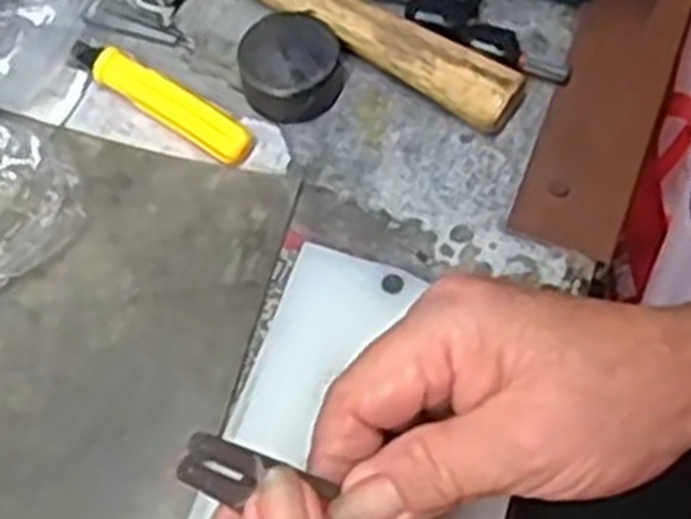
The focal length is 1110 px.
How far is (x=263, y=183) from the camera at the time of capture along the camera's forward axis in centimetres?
41.0

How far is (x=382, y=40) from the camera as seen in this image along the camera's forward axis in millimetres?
420

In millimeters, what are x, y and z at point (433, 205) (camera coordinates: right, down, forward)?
(32, -20, 407)

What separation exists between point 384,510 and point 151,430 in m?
0.11

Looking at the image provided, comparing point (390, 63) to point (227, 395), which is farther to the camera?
point (390, 63)

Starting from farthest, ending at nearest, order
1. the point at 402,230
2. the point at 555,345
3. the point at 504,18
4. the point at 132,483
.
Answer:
the point at 504,18, the point at 402,230, the point at 132,483, the point at 555,345

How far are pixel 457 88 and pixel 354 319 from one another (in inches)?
3.80

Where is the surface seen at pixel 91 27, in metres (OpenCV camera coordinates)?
(-0.101, -0.093, 0.438)

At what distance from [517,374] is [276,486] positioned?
0.07m

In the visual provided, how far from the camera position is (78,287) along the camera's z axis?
1.291ft

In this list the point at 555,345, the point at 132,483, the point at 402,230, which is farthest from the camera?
the point at 402,230

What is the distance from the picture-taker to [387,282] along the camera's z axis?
0.38 m

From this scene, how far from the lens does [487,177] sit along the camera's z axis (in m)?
0.41

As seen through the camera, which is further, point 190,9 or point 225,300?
point 190,9

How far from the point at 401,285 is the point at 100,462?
0.12 meters

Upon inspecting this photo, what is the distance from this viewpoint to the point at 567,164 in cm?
41.3

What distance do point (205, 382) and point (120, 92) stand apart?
12.5 centimetres

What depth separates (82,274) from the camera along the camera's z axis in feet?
1.30

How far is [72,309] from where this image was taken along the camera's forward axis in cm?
39.0

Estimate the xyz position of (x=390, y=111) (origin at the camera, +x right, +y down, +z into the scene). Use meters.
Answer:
(0.017, -0.056, 0.424)

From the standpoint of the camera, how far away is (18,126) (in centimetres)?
41.5

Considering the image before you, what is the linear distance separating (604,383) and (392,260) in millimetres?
132

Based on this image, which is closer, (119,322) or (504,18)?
(119,322)
